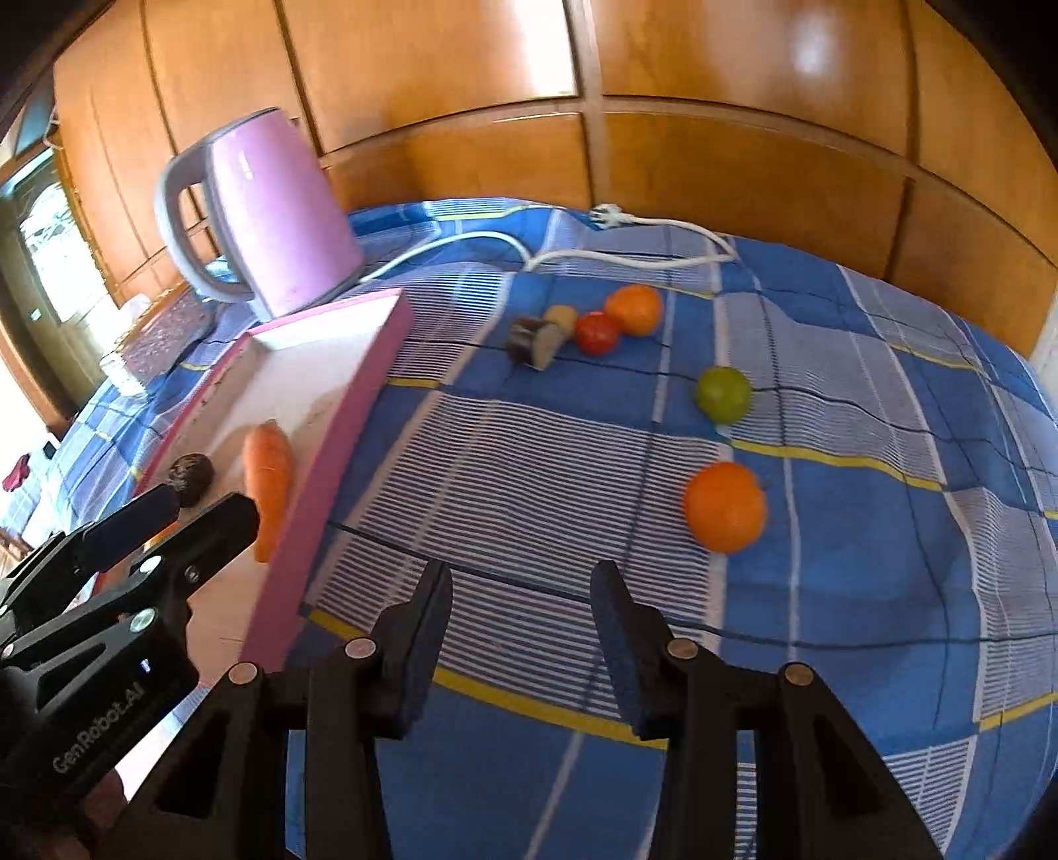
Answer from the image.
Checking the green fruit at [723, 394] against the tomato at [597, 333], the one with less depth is the green fruit.
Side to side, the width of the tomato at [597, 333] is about 0.03 m.
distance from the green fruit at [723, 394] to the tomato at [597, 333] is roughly 0.09 m
